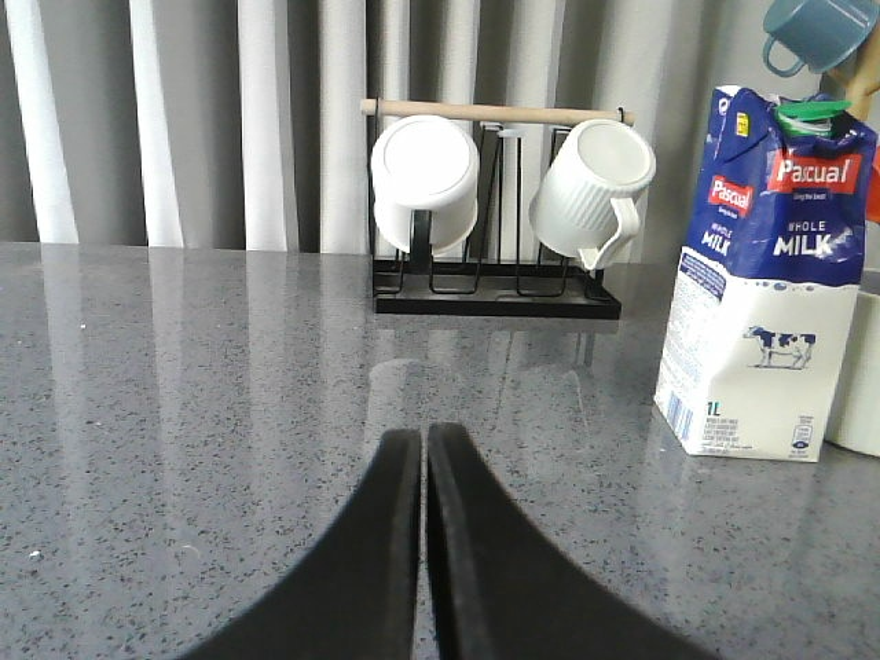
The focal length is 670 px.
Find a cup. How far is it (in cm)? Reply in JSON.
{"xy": [582, 212], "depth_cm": 55.4}
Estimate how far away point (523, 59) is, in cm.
71.8
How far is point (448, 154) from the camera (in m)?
0.53
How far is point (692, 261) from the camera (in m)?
0.41
